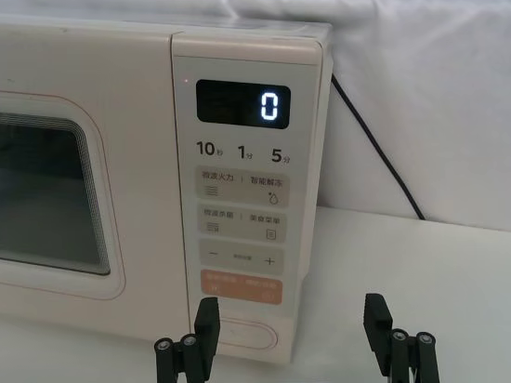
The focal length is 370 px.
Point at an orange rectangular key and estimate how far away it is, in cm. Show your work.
Position in the image: (241, 289)
Edge pixels: (201, 281), (282, 293)
Apparent span = √((282 - 201)² + (293 - 281)²) = 82 px
Actual span ≈ 6.1 cm
Depth = focal length · actual span / apparent span = 370 · 6.1 / 82 = 27.5 cm
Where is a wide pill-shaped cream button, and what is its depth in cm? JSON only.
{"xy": [247, 335], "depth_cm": 28.9}
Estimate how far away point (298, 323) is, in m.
0.351
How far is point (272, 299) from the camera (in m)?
0.268
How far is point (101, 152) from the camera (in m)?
0.237
